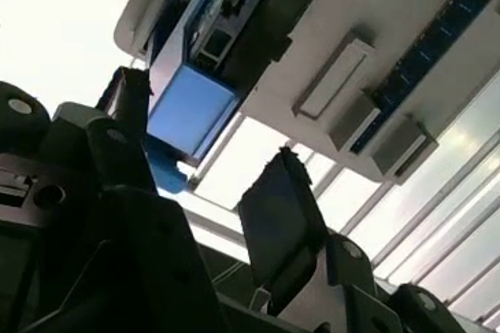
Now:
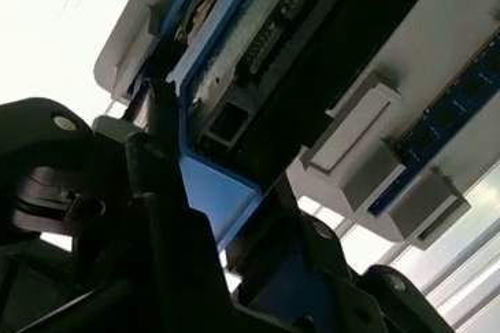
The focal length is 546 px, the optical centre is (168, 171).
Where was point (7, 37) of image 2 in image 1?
[41, 12]
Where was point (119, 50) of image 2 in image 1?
[135, 15]
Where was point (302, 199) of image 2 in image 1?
[296, 146]
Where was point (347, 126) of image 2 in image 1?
[329, 78]
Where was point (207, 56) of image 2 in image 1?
[204, 4]
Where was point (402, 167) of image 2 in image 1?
[377, 111]
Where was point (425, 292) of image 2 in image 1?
[409, 229]
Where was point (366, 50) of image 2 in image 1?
out of view
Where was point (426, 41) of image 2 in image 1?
[395, 2]
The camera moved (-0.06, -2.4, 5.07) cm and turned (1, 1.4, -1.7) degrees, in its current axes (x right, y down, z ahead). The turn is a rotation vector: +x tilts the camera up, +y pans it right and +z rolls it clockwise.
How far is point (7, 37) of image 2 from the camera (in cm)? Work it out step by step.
In image 1: (41, 12)
Lens distortion: small
Corrected for the turn = (41, 12) rotated by (-1, -1.4, 1.7) degrees = (32, 17)
Disparity in x = 32 - 7 = 25 px
Pixels from centre = 32 - 168 = -136 px
Depth = (focal length * move right - pixels from centre * move ahead) / disparity = (546 * (-0.06) - (-136) * 5.07) / 25 = (-32.76 - (-689.52)) / 25 = 656.76 / 25 = 26.3 cm
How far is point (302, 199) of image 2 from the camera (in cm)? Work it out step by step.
In image 1: (296, 146)
Lens distortion: small
Corrected for the turn = (296, 146) rotated by (-1, -1.4, 1.7) degrees = (282, 159)
Disparity in y = 159 - 199 = -40 px
Pixels from centre = 159 - 171 = -12 px
Depth = (focal length * move down - pixels from centre * move ahead) / disparity = (546 * (-2.4) - (-12) * 5.07) / (-40) = (-1310.4 - (-60.84)) / (-40) = -1249.56 / (-40) = 31.2 cm
